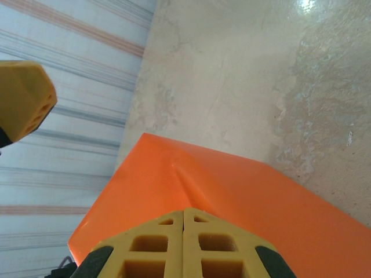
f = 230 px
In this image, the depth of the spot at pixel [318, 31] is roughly 22.9 centimeters.
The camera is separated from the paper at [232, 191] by 13.3 centimeters.
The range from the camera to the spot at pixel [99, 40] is 62.4 centimeters.
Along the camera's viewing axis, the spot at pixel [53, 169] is 64.5 centimeters out.
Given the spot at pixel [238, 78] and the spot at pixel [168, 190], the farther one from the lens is the spot at pixel [238, 78].
